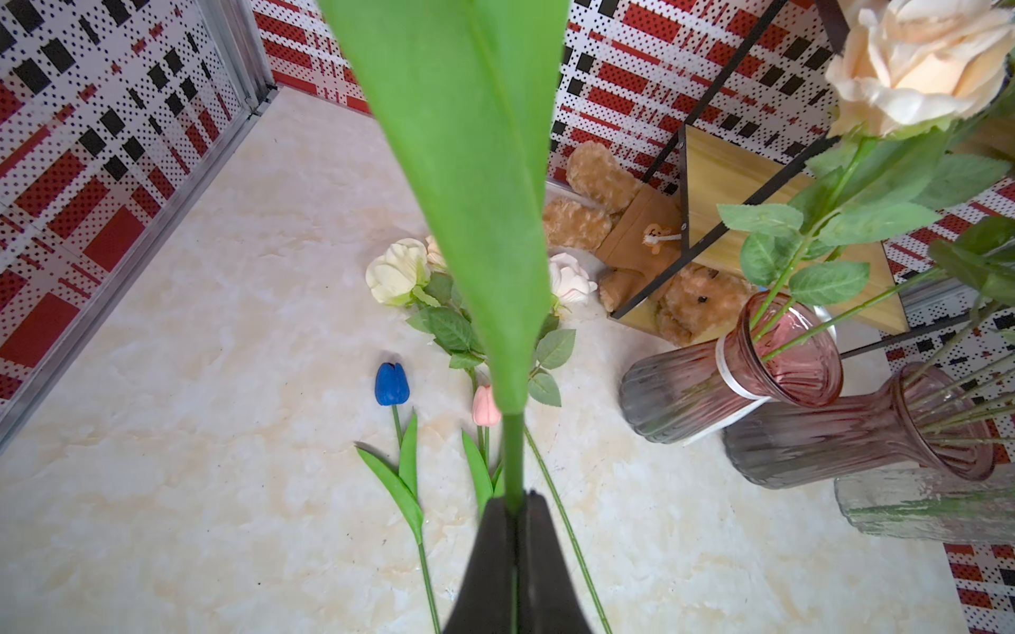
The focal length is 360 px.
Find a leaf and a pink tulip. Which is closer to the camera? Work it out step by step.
Leaf: at (830, 282), depth ≈ 26.4 cm
Pink tulip: at (481, 419), depth ≈ 41.3 cm
Comparison: 26.4 < 41.3
Closer to the camera: leaf
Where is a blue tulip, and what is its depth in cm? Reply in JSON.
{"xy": [393, 384], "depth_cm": 39.1}
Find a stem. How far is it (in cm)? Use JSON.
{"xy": [544, 469], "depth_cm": 41.8}
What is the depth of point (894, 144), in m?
0.199
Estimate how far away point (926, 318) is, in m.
0.666
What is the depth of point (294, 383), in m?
0.393
